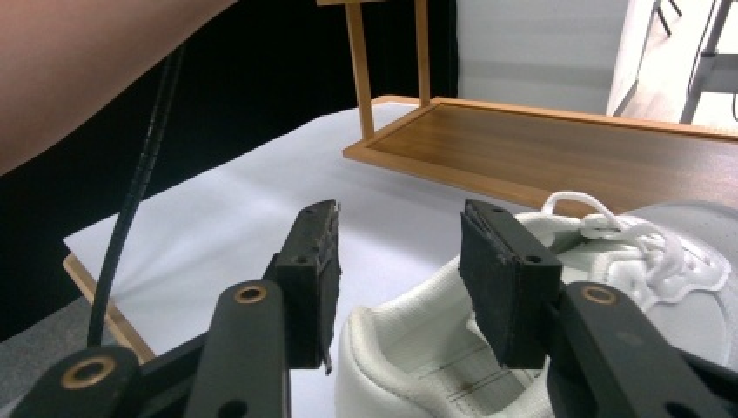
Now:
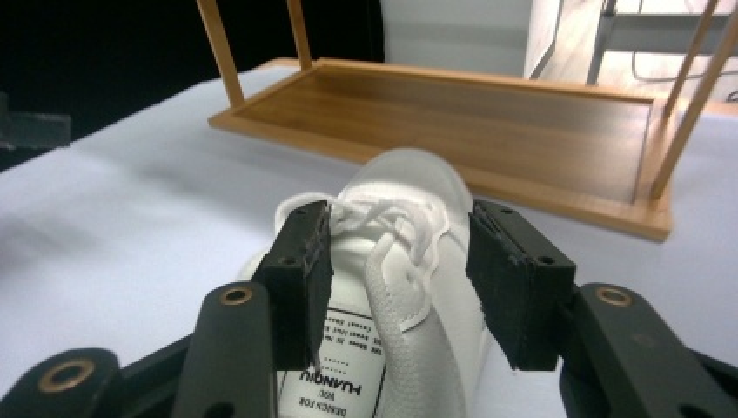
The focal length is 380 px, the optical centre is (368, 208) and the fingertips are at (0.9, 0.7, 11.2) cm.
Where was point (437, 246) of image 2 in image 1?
[690, 292]
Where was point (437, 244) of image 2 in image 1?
[691, 291]
